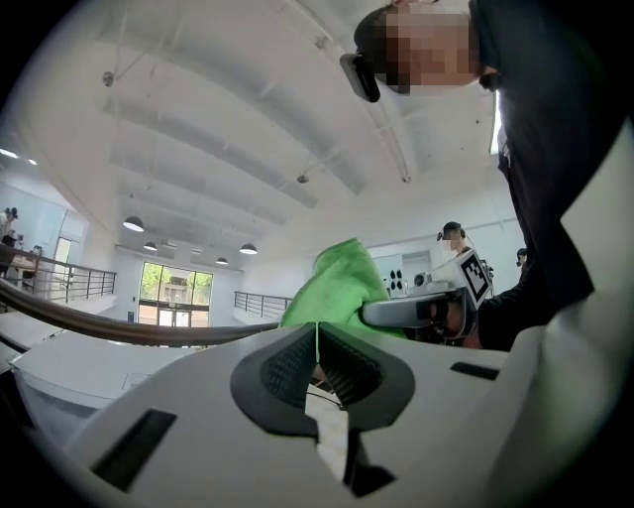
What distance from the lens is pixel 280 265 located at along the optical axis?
202.57 inches

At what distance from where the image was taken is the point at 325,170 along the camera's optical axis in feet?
8.928

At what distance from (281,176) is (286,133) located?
4.284 feet

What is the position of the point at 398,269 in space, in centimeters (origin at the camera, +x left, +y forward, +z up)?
(-239.0, 397.8, -52.7)

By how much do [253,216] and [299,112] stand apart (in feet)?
11.064

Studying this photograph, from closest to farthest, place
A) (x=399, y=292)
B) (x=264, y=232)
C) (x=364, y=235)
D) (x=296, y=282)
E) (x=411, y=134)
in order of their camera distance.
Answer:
(x=411, y=134) < (x=364, y=235) < (x=399, y=292) < (x=296, y=282) < (x=264, y=232)

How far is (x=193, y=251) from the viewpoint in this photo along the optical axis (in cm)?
497.5

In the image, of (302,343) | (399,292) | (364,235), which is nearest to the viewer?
(302,343)

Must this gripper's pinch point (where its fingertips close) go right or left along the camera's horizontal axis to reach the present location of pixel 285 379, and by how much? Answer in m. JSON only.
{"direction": "left", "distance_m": 0.024}

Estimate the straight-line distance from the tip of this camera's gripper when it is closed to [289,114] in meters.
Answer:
2.789

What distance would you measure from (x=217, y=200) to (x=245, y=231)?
68.78 inches

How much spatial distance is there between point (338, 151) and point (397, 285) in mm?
3695

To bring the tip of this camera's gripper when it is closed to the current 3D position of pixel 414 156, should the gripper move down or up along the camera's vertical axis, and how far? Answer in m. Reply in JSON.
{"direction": "up", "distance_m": 1.773}

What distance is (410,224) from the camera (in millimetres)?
2623

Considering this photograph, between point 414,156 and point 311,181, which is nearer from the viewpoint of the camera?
point 414,156

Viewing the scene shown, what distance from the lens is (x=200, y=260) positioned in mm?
5238

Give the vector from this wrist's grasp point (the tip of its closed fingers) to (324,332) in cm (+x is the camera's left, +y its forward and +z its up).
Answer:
(0.2, -1.5, -0.2)

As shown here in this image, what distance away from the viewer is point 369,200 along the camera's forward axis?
3268 mm

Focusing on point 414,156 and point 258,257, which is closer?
point 414,156

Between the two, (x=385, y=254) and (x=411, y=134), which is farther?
(x=385, y=254)

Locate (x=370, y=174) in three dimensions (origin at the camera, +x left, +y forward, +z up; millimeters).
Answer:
(-1196, 2927, 1663)

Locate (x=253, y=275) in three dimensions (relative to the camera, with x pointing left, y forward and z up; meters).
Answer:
(2.603, 5.948, -1.012)

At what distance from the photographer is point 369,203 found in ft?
10.680

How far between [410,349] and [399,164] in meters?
3.182

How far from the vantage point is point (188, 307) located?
512.2 cm

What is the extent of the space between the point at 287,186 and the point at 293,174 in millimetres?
385

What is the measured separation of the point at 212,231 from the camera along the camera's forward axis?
15.874 ft
